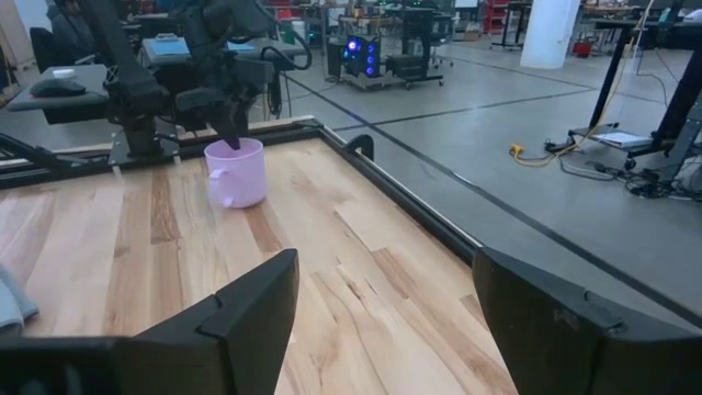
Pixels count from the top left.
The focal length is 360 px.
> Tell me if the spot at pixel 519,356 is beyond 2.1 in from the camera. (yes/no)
yes
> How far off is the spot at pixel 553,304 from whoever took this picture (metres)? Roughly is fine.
about 0.07 m
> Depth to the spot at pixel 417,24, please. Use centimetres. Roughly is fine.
about 470 cm
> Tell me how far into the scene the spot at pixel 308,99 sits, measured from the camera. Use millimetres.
about 4348 mm
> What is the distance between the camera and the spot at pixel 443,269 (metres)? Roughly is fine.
about 0.44 m
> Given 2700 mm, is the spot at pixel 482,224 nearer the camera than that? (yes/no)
yes
